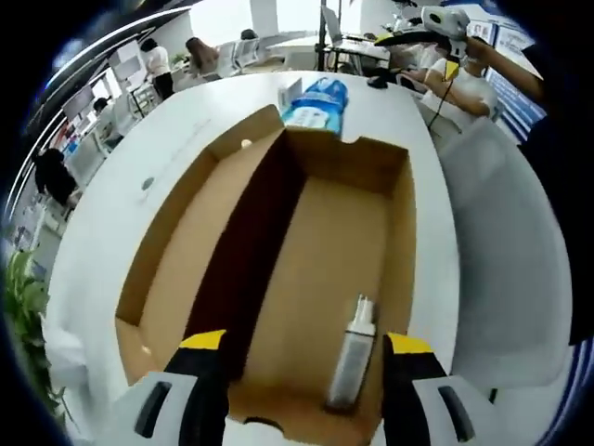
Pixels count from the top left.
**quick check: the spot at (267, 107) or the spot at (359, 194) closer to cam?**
Looks like the spot at (267, 107).

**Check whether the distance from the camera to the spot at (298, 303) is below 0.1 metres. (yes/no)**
No

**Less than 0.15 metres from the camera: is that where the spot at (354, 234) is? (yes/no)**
No

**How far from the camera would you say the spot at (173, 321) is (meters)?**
Roughly 0.126 metres.

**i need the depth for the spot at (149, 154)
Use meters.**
Looks like 0.346 metres.

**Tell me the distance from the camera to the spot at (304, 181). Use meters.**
The camera is 0.283 metres from the spot at (304, 181).

